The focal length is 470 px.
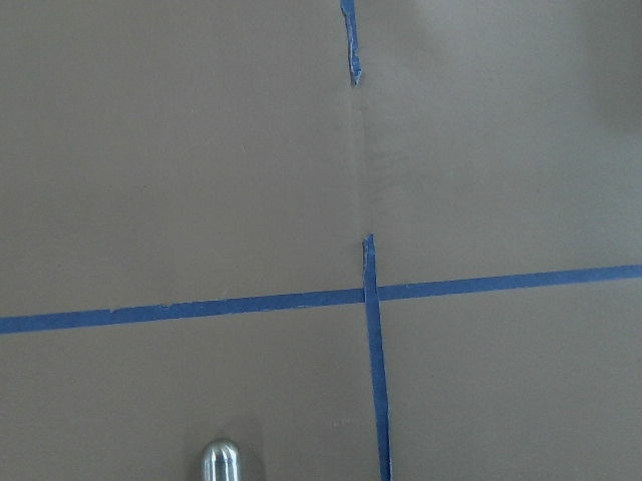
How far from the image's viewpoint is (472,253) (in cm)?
33.3

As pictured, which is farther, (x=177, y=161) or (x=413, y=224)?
(x=413, y=224)

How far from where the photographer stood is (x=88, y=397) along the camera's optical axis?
28.3 centimetres

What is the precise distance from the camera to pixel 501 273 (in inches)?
13.19

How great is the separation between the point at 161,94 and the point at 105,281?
0.126 m

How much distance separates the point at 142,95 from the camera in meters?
0.304

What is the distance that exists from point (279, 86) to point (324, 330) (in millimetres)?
169

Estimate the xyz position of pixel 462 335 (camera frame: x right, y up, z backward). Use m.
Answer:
(0.099, -0.065, -0.326)

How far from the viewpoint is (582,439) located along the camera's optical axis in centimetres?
33.4

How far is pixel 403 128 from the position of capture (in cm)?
33.3

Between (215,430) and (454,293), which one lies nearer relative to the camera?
(215,430)

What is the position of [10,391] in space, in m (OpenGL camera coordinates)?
(-0.185, -0.089, -0.277)

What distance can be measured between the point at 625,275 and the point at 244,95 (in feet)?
1.017

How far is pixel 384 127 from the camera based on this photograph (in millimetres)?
330

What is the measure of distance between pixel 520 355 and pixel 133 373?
0.857 feet

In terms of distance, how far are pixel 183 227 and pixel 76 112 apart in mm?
99

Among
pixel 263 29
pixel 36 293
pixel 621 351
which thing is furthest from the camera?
pixel 621 351

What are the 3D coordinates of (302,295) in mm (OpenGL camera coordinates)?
(-13, -35, -310)

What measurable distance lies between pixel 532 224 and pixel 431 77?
0.130 meters

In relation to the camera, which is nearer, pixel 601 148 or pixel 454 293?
pixel 454 293

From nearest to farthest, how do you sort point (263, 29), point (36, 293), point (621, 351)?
1. point (36, 293)
2. point (263, 29)
3. point (621, 351)

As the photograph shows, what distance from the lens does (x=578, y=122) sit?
0.356 meters

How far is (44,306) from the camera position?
0.284 m
